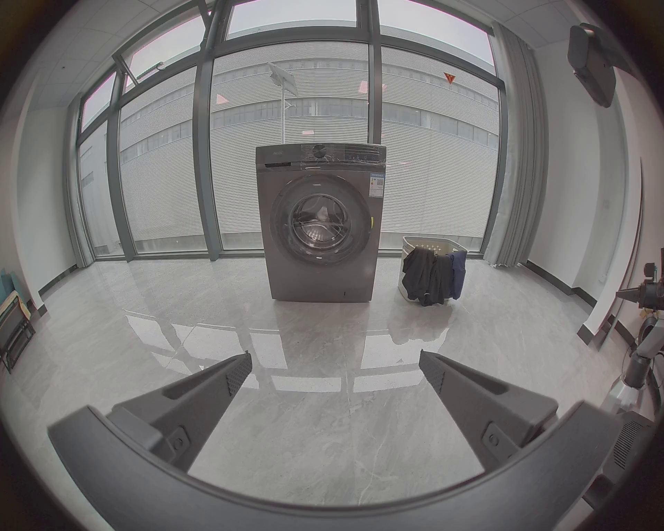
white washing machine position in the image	No white washing machine in view
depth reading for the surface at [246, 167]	137 cm
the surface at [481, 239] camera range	174 cm
